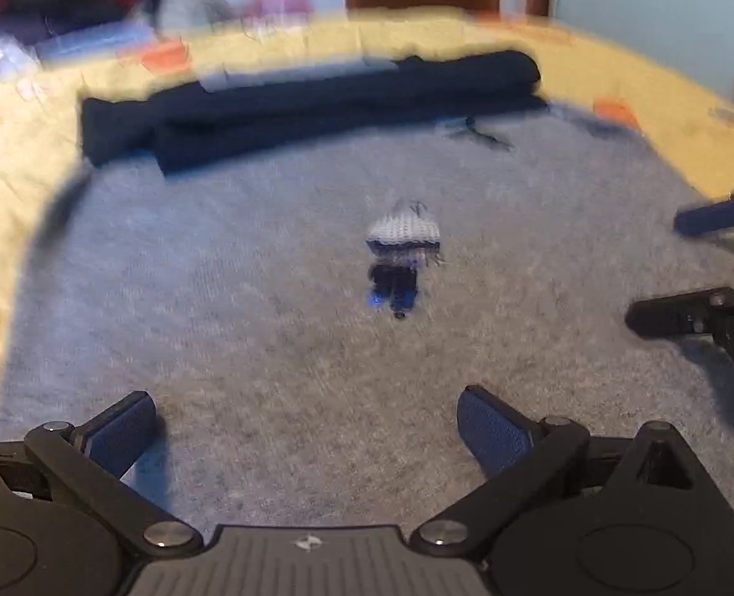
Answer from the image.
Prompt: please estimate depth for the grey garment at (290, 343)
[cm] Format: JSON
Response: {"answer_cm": 17.3}

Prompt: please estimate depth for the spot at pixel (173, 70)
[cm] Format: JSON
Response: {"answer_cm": 45.9}

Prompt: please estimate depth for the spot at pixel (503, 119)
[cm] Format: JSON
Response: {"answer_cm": 35.7}

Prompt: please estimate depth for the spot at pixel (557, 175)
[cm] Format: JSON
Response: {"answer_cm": 28.5}

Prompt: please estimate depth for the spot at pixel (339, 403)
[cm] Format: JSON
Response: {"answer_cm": 15.4}

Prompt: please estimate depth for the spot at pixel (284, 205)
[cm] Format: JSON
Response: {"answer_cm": 24.3}

